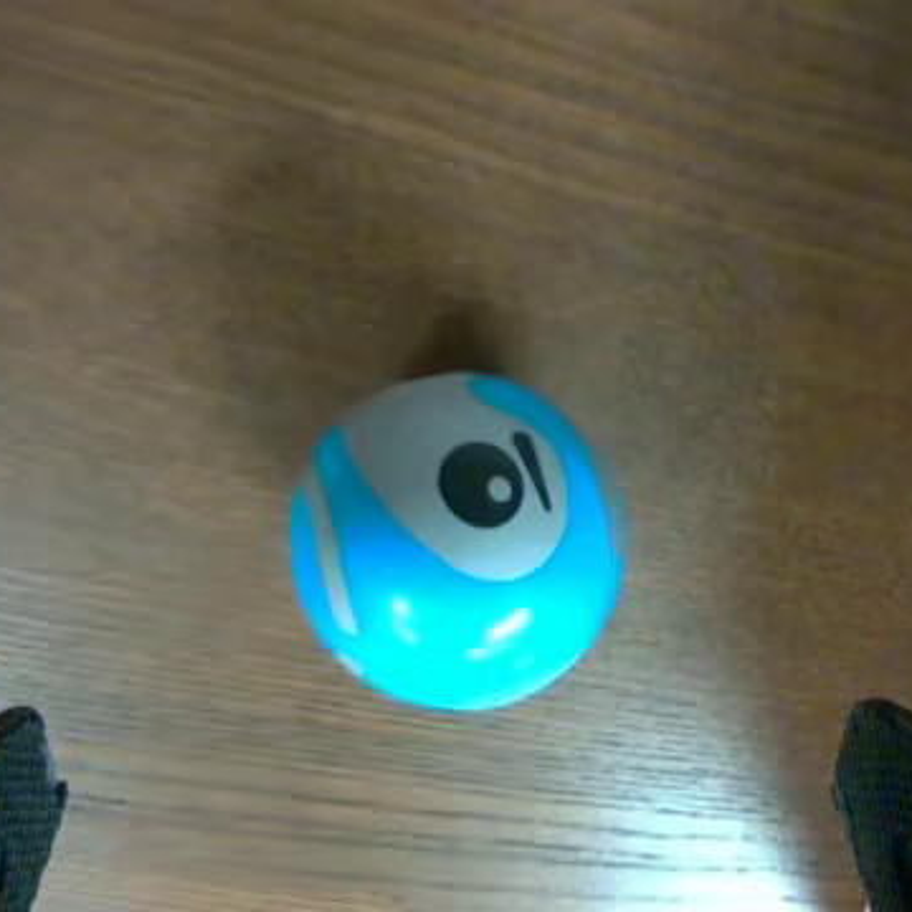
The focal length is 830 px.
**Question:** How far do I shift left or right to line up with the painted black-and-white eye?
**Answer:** right 0.2 centimeters

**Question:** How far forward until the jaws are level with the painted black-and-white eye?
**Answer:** approx. 4.1 centimeters

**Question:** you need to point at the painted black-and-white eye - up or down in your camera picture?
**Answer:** up

